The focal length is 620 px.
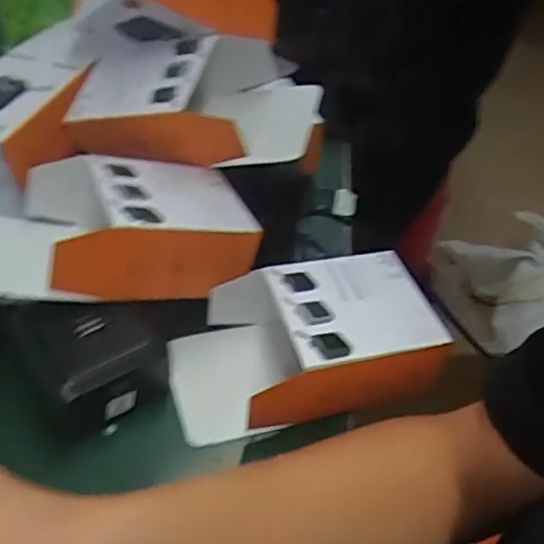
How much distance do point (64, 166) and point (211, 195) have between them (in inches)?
4.25

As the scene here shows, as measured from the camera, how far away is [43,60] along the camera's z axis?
54.6cm

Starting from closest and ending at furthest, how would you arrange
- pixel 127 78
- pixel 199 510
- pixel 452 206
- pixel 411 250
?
pixel 199 510, pixel 127 78, pixel 411 250, pixel 452 206

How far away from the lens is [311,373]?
15.93 inches

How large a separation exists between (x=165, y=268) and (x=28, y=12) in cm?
37.5

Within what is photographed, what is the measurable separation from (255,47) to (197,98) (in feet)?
0.222

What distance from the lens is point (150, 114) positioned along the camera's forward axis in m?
0.476

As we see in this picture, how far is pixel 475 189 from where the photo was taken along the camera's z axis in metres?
1.545

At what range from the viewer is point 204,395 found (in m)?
0.450

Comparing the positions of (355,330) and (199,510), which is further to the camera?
(355,330)

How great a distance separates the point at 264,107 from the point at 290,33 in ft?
0.391

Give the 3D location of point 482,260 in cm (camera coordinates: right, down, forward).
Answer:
(51.0, -2.6, 151.9)

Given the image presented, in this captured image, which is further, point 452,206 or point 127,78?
point 452,206

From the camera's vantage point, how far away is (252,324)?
49.9 centimetres

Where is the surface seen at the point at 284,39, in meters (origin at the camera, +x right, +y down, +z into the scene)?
(0.014, -0.254, 0.683)

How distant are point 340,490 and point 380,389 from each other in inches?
4.70

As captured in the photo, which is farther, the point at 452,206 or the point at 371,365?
the point at 452,206

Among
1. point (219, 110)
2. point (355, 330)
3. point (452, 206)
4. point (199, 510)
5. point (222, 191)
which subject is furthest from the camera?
point (452, 206)

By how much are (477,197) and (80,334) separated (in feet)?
4.385

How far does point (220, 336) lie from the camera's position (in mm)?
488

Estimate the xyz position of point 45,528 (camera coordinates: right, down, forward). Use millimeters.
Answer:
(-97, 110, 256)

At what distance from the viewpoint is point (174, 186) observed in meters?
0.462

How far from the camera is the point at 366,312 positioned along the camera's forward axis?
439 mm
